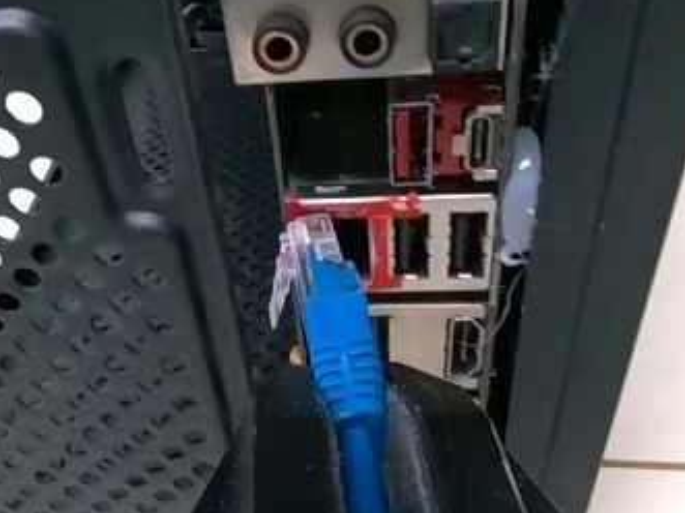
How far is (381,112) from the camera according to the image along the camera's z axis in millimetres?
123

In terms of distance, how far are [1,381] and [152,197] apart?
2.30 inches

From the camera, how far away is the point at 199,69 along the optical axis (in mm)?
115

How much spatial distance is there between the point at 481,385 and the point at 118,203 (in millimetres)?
74

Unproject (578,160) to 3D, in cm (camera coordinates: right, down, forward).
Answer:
(3.4, -1.4, 12.3)

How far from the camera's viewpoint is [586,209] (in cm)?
12.9

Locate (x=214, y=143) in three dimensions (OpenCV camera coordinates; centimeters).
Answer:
(-1.9, -1.7, 12.3)

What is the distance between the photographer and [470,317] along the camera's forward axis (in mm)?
143

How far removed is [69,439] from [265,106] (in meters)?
0.09

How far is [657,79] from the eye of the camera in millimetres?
114

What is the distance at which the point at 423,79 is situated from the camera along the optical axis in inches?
4.67

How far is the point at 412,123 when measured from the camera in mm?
121

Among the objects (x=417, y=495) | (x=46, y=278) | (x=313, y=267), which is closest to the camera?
(x=417, y=495)

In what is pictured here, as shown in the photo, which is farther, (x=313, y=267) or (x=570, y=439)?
(x=570, y=439)

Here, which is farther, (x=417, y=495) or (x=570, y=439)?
(x=570, y=439)

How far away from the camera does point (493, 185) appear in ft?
0.42

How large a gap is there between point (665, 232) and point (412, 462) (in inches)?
2.99

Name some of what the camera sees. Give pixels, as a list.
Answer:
- thin bright-blue ethernet cable (342, 363)
